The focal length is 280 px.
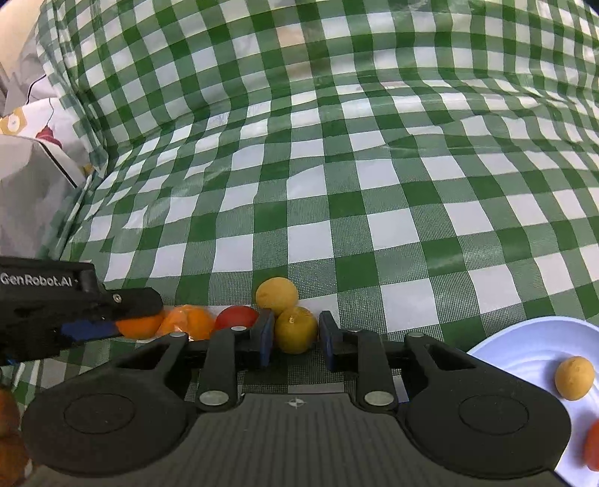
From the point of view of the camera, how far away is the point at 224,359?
0.074 meters

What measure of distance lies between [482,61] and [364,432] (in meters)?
0.475

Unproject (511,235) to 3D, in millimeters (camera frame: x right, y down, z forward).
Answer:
(159, -12, 163)

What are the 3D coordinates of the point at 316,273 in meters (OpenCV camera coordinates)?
(0.013, 0.015, 0.188)

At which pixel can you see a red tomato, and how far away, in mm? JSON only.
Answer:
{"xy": [236, 318], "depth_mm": 145}

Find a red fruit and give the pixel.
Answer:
(593, 449)

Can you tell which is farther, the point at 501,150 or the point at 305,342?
the point at 501,150

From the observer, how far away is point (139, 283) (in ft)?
0.706

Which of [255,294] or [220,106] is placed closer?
[255,294]

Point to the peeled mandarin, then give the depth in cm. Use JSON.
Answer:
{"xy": [187, 323], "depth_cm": 15.3}

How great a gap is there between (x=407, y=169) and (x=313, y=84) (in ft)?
0.694

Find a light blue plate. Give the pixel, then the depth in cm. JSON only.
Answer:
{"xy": [524, 348], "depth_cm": 11.1}

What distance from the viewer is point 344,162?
0.241 metres

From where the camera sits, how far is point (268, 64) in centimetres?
31.8

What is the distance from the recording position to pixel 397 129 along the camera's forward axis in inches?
10.04

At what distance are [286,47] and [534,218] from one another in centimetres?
34.8

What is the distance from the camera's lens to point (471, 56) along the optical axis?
0.911 ft

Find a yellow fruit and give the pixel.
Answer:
[574, 376]

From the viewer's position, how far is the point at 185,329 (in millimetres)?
151

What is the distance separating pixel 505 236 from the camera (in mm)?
164

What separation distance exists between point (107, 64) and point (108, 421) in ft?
1.555

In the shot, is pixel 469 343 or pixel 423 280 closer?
pixel 469 343
